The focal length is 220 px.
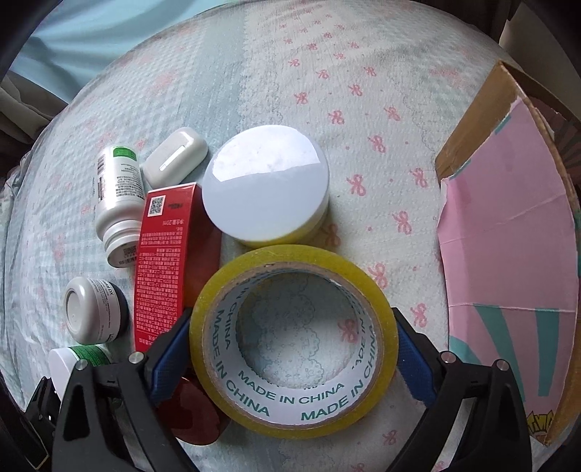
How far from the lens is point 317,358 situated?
0.126 meters

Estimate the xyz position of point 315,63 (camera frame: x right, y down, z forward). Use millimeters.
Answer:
(24, -185, 165)

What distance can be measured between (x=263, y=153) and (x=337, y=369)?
5.26 inches

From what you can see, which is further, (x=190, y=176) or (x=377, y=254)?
(x=190, y=176)

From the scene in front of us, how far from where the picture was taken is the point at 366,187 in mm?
139

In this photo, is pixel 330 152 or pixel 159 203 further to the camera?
pixel 330 152

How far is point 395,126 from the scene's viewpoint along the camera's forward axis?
14.2cm

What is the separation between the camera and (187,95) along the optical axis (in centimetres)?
17.9

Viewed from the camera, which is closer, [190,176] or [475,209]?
[475,209]

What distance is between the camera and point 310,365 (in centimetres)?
12.6

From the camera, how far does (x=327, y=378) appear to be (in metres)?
0.123

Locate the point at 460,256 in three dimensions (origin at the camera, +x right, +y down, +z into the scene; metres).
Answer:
(0.099, 0.005, 0.103)

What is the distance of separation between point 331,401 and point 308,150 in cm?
12.9

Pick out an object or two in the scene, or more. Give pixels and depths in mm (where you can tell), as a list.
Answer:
- open cardboard carton (508, 225)
- red box (171, 254): 110 mm
- white case (176, 158): 146 mm
- white lid (267, 183): 107 mm

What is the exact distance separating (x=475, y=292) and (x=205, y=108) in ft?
0.841

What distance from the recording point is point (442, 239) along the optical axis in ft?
0.384

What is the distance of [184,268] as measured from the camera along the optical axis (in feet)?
0.352

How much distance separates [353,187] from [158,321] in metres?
0.145
